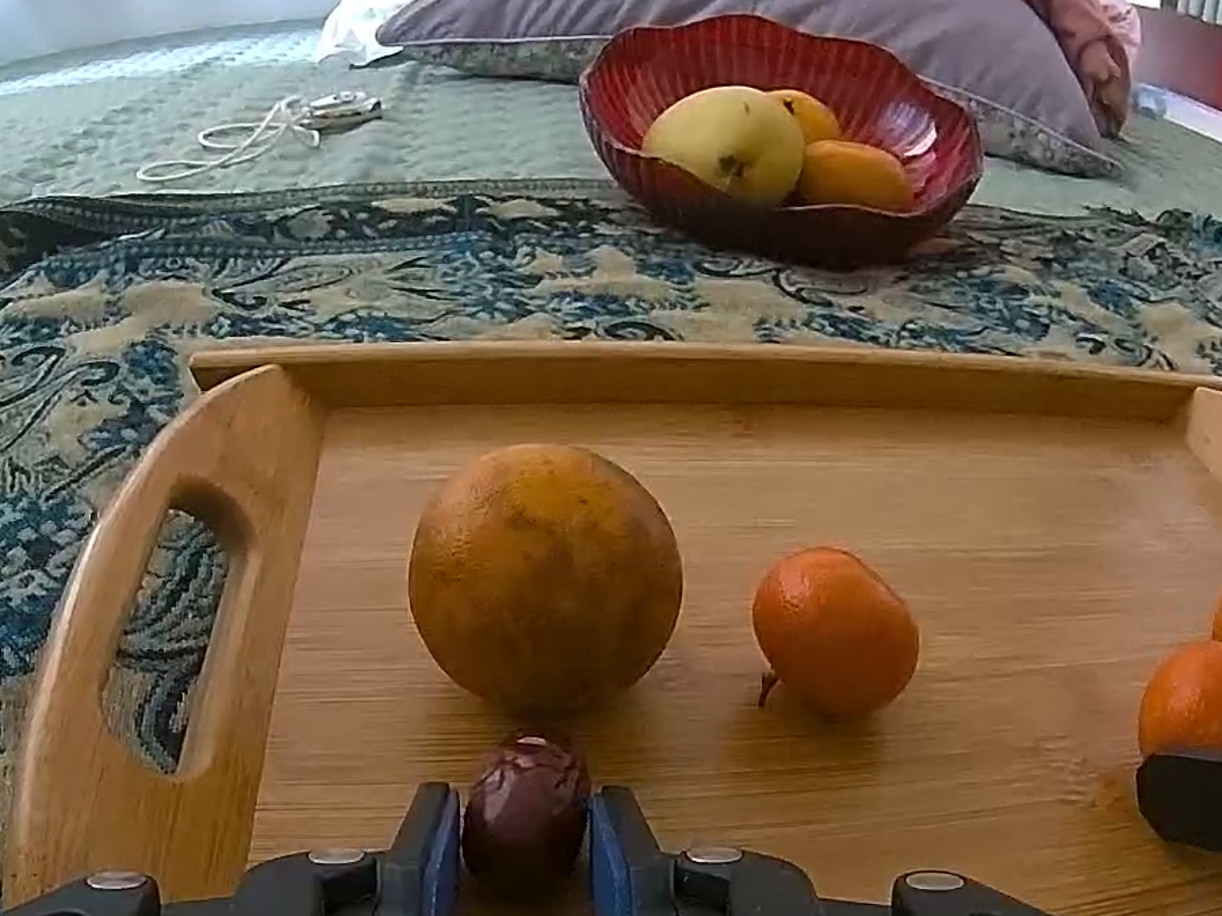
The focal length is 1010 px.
Operator: Project the centers of the large brownish orange at <547, 579> and the small bright orange at <1209, 696> onto the image's horizontal axis. Which end of the resulting interval, left or right, comes from the small bright orange at <1209, 696>?
Robot: right
Operator: Hit the small bright orange at <1209, 696> sideways toward the farthest side edge of the frame. Which way is that, left or right?
Robot: left
Operator: Moving sideways, through which edge could the wooden tray at <1058, 518> leave the frame only after the longer trip: left or right?
Robot: left
